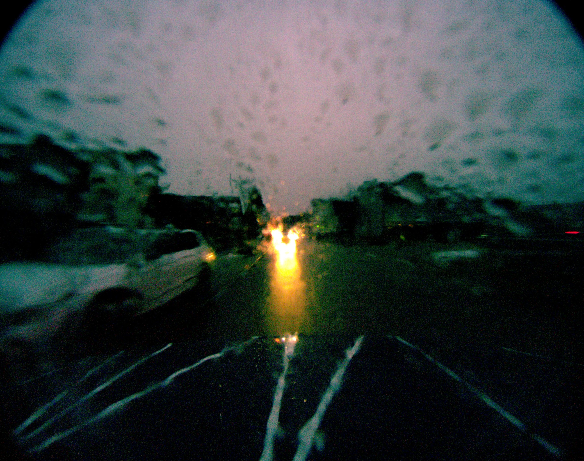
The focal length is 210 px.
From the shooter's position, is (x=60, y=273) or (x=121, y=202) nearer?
(x=60, y=273)

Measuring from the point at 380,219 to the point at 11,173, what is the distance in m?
38.2

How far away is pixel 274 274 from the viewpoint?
26.5 ft

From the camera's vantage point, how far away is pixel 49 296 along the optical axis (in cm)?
220

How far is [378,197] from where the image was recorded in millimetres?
36282

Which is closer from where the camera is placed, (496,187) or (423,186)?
(496,187)

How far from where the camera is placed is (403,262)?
939 cm

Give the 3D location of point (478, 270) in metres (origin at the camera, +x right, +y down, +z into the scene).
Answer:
(5.49, 1.11, 6.07)

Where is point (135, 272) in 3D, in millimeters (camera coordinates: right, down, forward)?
(-2360, 600, 3075)

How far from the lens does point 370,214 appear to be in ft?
127

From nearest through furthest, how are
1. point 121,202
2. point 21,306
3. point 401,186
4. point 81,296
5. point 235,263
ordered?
point 21,306 < point 81,296 < point 235,263 < point 121,202 < point 401,186

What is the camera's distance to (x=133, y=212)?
76.0 feet

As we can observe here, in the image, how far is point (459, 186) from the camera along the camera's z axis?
1775 inches

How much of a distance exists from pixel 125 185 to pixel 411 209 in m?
40.4

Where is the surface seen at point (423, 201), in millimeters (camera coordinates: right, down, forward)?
(22387, -5354, 35230)

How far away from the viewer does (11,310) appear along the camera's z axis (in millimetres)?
1959

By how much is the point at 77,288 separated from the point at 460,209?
49.8m

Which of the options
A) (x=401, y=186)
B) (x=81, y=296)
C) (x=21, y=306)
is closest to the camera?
(x=21, y=306)

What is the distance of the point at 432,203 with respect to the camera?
35.6 m

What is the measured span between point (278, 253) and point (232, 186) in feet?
27.3

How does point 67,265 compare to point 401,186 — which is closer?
point 67,265

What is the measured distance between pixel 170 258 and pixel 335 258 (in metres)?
8.71

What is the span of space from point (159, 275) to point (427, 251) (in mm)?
14686
